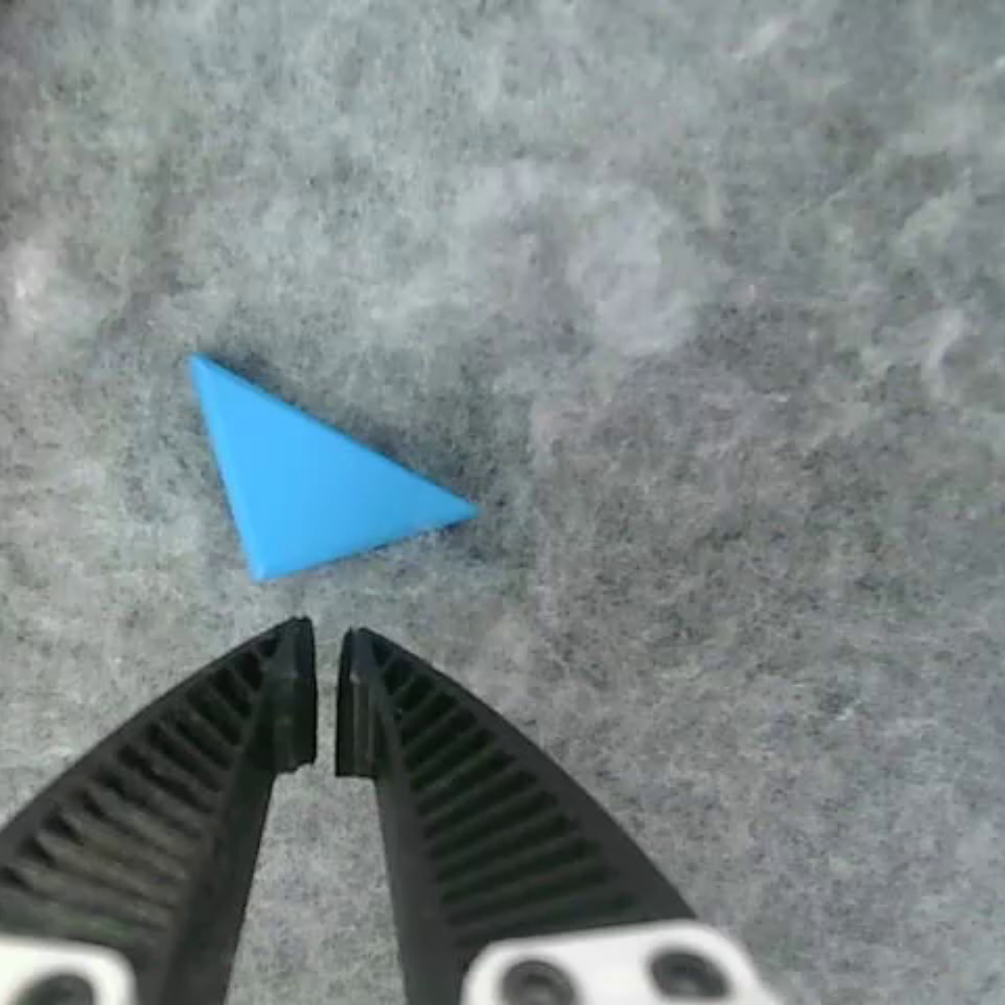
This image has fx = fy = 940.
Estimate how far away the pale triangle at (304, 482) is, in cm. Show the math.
Real size: about 2.4 cm
Edge pixels: (253, 577), (334, 430)
Size in pixels = sqrt((334 - 253)^2 + (577 - 430)^2) = 168 px
Distance from the camera = focal length * real size / size in pixels = 940 * 2.4 / 168 = 13.4 cm
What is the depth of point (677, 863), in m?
0.157
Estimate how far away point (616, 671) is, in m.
0.151
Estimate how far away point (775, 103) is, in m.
0.139
